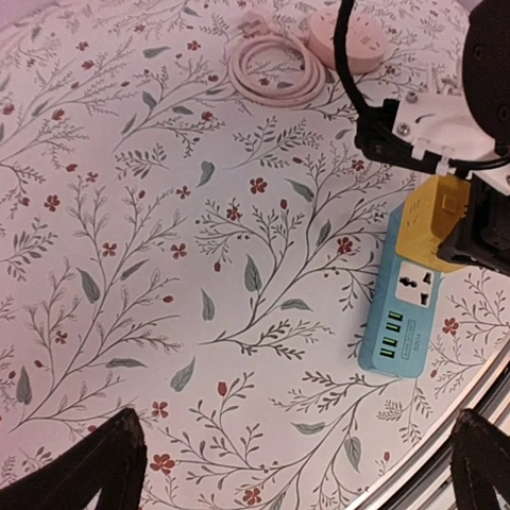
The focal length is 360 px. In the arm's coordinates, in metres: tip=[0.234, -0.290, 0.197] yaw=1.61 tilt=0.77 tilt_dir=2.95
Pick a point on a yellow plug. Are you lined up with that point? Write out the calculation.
Yellow plug: pixel (432, 209)
Where the gripper would land if lowered straight down: (245, 387)
Gap right in the image ≈ 0.125 m
Gap up in the image ≈ 0.128 m
Image right, in the arm's axes = (cos(yaw), sin(yaw)) = (cos(1.61), sin(1.61)) = (-0.039, 0.999)
Image up, in the arm's axes = (-sin(yaw), cos(yaw)) = (-0.999, -0.039)
Move = gap right · image right + gap up · image up = 0.125 · (-0.039, 0.999) + 0.128 · (-0.999, -0.039) = (-0.133, 0.120) m
New position = tip + move = (0.234, -0.290) + (-0.133, 0.120) = (0.101, -0.170) m
Length of the move = √((-0.133)² + 0.120²) = 0.179 m
Lined up (within 0.02 m)? 0.179 ≥ 0.02, so no
